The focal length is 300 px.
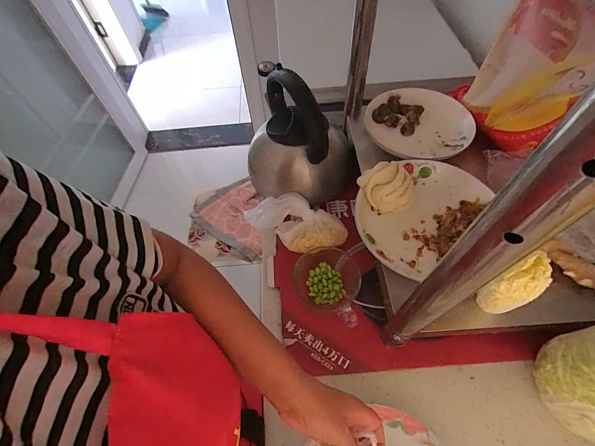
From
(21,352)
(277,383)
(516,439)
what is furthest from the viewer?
(516,439)

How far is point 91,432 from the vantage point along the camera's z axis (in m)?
0.188

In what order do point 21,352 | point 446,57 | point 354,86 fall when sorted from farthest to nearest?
point 446,57, point 354,86, point 21,352

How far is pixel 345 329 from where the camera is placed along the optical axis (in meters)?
0.488

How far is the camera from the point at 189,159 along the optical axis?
1.665 metres

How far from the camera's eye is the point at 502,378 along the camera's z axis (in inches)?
17.87

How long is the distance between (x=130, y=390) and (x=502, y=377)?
505 millimetres

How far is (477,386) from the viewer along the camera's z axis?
0.453 meters

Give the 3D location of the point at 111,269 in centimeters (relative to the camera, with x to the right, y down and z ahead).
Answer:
(-14.6, 3.6, 23.6)

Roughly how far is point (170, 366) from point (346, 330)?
12.23 inches

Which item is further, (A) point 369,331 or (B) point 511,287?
(A) point 369,331

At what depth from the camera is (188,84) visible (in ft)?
5.731

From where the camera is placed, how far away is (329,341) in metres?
0.485

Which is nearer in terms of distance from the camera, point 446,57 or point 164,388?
point 164,388

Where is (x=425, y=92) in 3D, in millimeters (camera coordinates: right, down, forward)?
(250, -254, 588)

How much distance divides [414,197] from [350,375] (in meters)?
0.300

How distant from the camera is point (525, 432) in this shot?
1.386 feet

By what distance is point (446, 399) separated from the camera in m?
0.447

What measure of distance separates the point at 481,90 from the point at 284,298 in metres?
0.503

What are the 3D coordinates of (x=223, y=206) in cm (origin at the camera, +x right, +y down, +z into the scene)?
(-23.2, -5.2, 95.1)

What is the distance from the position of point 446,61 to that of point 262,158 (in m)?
0.849

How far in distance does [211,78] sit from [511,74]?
1538 millimetres

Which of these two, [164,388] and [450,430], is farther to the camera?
[450,430]
